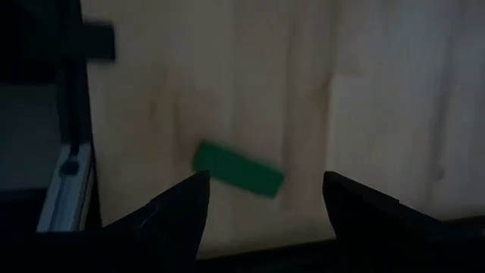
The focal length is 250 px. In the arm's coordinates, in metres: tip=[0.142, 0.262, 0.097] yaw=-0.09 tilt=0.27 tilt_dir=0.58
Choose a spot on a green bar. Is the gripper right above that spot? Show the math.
Green bar: pixel (239, 171)
Spot straight below the gripper: (230, 135)
Error right in the image ≈ 0.005 m
Error up in the image ≈ -0.029 m
Image right, in the arm's axes = (cos(yaw), sin(yaw)) = (cos(-0.09), sin(-0.09)) = (0.996, -0.090)
Image up, in the arm's axes = (-sin(yaw), cos(yaw)) = (0.090, 0.996)
Move = error right × image right + error up × image up = 0.005 × (0.996, -0.090) + (-0.029) × (0.090, 0.996) = (0.002, -0.029) m
Goal = tip + move = (0.142, 0.262) + (0.002, -0.029) = (0.144, 0.233) m
Length of the move = √(0.002² + (-0.029)²) = 0.029 m
Lined up (within 0.02 m)? 0.029 ≥ 0.02, so no
